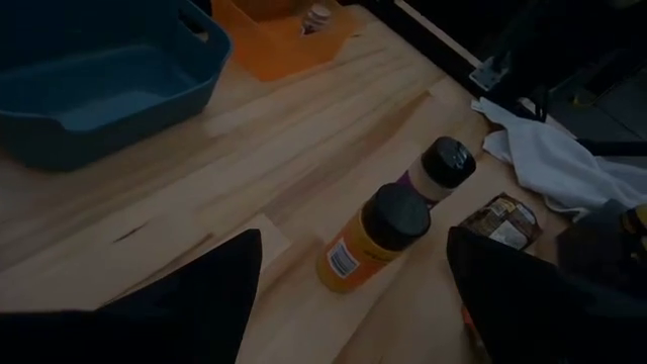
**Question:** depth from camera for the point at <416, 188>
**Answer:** About 12.4 inches.

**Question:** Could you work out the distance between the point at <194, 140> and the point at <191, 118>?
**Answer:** About 1.2 inches.

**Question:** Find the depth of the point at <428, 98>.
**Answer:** About 22.8 inches.

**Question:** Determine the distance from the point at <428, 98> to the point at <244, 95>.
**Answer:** About 13.2 inches.

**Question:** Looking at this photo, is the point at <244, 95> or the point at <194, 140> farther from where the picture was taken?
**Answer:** The point at <244, 95>.

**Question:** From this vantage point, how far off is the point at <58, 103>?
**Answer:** About 11.8 inches.

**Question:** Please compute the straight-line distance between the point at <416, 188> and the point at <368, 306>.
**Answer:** About 4.8 inches.

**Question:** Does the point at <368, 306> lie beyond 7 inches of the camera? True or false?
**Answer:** True.

